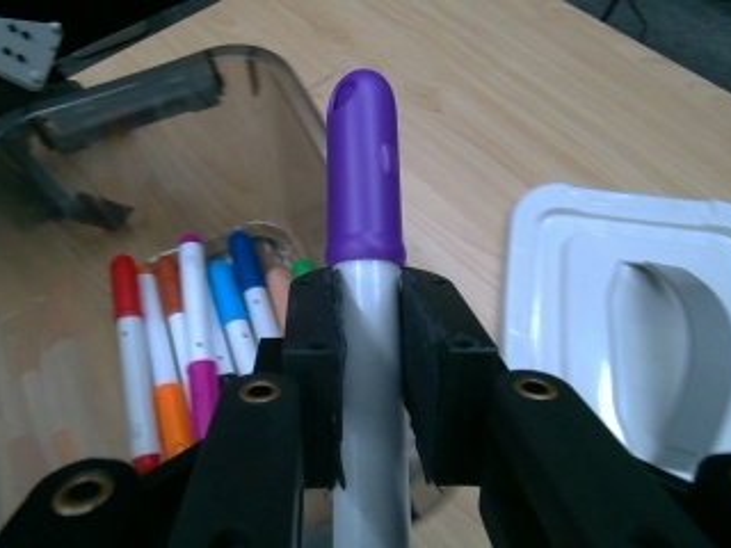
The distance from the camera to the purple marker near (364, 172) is 11 cm.
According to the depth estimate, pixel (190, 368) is 27 cm from the camera.
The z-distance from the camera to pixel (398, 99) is 41 cm.
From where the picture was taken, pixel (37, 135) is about 24 cm away.
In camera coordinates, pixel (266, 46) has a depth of 44 cm.
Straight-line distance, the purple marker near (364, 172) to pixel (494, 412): 6 cm.
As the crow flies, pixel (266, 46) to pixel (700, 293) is 38 cm.
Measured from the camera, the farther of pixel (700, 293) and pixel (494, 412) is pixel (700, 293).
